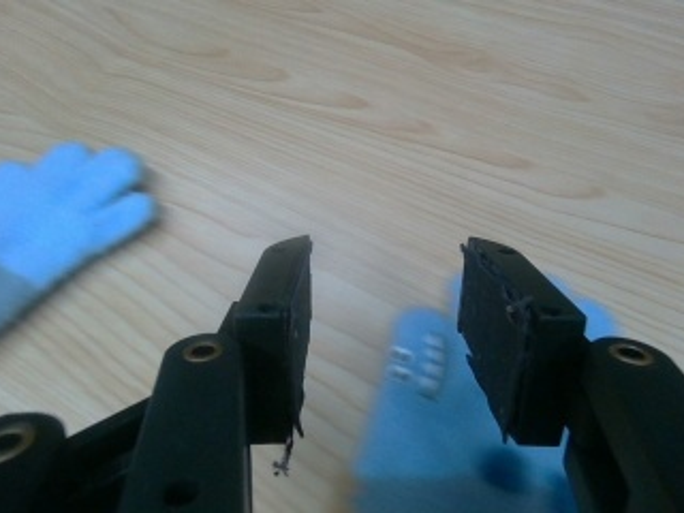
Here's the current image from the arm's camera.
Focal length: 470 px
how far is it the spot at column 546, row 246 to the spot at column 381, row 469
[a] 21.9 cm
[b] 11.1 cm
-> [b]
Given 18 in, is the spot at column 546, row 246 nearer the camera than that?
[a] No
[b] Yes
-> [b]
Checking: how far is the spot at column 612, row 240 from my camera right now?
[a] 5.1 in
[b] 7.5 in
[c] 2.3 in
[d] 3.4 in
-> [b]
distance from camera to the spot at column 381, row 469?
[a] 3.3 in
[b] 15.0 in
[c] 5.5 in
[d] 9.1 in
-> [c]
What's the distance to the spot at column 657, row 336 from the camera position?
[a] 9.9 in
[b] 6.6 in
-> [b]
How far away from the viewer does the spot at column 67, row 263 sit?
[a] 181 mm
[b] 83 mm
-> [a]
